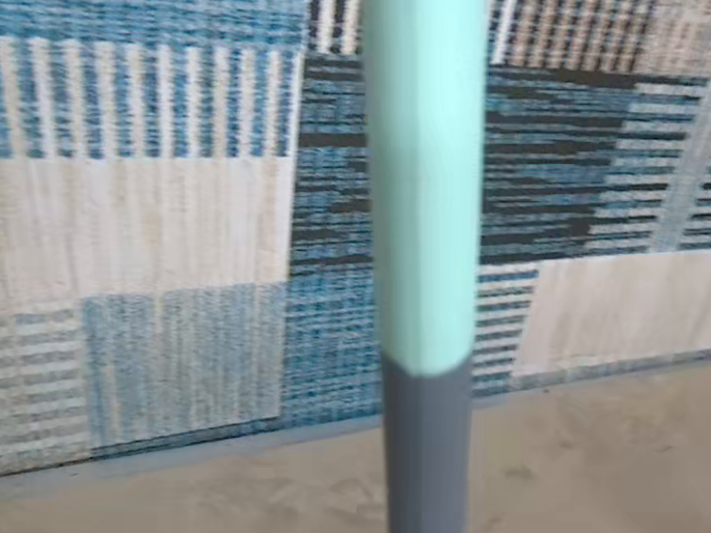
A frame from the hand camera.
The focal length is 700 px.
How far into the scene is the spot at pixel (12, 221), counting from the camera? 41.1 centimetres.
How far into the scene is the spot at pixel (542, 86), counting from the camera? 48.3 centimetres.
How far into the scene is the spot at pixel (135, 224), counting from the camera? 43.4 centimetres.
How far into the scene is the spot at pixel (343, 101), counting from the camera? 43.9 centimetres.
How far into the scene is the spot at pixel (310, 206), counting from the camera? 46.8 centimetres.
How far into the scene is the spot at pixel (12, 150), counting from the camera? 39.4 centimetres.
